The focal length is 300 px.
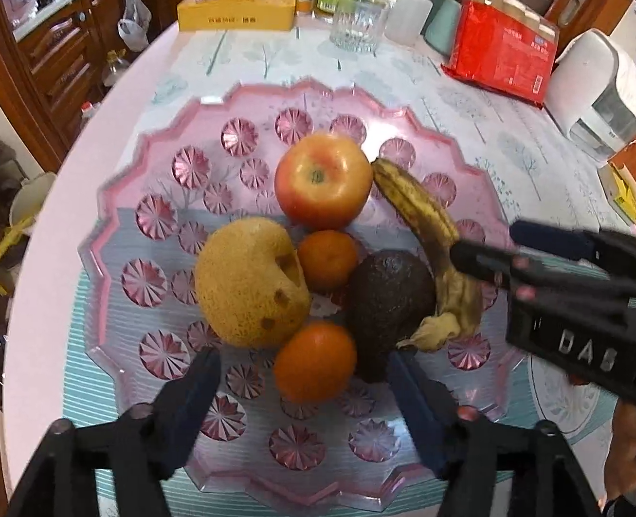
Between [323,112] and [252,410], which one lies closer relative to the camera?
[252,410]

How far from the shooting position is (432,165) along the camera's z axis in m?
0.216

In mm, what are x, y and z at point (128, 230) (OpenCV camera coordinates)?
(-108, -18, 147)

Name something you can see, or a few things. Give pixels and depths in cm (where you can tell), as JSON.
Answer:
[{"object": "yellow box", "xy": [237, 17]}, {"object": "avocado", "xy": [390, 302], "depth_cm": 15.7}, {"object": "pink glass plate", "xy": [157, 180]}, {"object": "pear", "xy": [249, 282], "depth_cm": 13.5}, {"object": "white appliance", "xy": [595, 92]}, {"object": "spotted banana", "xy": [429, 238], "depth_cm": 18.6}]

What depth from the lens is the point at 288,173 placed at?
180mm

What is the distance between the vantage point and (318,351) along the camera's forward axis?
139mm

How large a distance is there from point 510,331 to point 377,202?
166 mm

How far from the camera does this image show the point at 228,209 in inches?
8.07

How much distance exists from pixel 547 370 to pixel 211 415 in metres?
0.310

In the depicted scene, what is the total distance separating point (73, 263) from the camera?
0.179 metres

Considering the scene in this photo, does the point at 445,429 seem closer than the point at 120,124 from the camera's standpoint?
Yes

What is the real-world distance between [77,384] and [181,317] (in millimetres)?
106

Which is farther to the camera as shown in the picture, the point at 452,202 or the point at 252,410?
the point at 452,202

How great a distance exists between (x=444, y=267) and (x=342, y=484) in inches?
5.16

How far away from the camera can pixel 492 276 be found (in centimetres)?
11.3

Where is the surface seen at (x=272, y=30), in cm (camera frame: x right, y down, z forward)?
(-6.3, -35.4, 36.1)

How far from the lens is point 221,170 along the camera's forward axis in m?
0.199

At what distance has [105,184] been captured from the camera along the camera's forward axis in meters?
0.137
